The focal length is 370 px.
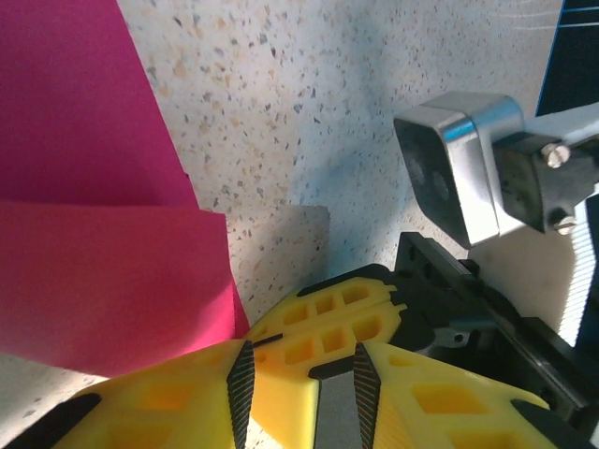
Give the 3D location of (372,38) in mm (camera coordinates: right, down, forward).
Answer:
(31, -78, 153)

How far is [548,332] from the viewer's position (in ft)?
0.356

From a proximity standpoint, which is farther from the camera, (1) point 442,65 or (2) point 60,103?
(1) point 442,65

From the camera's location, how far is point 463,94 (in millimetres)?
116

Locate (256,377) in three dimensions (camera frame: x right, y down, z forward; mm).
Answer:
(-14, 51, 120)

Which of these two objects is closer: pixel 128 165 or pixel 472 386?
pixel 472 386

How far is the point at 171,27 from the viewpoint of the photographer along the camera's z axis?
8.7cm

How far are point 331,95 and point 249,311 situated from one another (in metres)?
0.088

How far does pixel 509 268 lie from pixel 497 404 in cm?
7.8

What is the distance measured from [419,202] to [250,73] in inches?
3.02

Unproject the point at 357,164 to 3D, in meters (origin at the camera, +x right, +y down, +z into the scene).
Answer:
(0.027, -0.028, 0.168)

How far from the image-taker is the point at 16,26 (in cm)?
6.5

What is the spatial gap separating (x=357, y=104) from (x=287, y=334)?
3.89 inches

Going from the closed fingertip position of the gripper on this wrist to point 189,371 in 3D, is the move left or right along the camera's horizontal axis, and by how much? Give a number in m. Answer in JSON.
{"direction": "left", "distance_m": 0.023}

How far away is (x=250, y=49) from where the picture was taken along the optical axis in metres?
0.107

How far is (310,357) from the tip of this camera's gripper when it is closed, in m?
0.025

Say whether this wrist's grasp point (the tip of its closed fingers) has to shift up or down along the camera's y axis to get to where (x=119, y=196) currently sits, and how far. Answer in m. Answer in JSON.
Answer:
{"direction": "up", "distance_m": 0.041}

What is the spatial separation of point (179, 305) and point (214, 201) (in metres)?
0.033

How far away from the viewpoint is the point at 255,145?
11.8cm

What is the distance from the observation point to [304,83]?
0.128 meters

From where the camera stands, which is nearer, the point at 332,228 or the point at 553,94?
the point at 332,228

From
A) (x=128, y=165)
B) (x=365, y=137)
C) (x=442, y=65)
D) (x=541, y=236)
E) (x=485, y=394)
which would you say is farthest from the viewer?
(x=442, y=65)

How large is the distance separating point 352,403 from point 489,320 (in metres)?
0.050

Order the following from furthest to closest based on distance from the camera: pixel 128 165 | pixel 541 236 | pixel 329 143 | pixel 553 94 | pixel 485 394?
pixel 553 94 > pixel 329 143 > pixel 541 236 > pixel 128 165 > pixel 485 394

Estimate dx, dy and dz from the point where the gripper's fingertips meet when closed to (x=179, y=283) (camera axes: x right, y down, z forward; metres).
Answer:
(-0.037, -0.017, 0.014)

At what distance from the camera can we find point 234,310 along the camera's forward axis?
128 mm

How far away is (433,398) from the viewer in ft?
0.230
